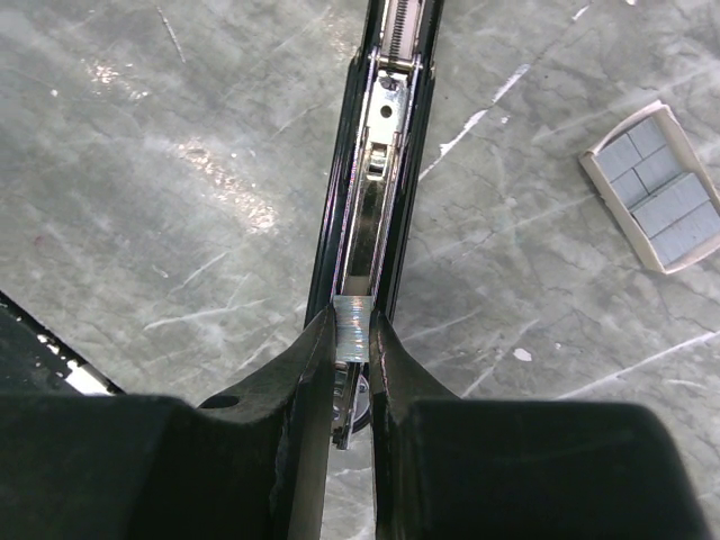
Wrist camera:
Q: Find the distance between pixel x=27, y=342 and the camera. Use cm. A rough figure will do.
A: 19 cm
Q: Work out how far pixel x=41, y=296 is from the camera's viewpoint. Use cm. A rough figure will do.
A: 19 cm
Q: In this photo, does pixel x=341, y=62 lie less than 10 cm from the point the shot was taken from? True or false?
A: False
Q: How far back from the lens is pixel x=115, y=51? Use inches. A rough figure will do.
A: 7 in
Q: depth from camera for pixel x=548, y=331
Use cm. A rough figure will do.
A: 19 cm
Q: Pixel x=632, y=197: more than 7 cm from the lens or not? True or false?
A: True
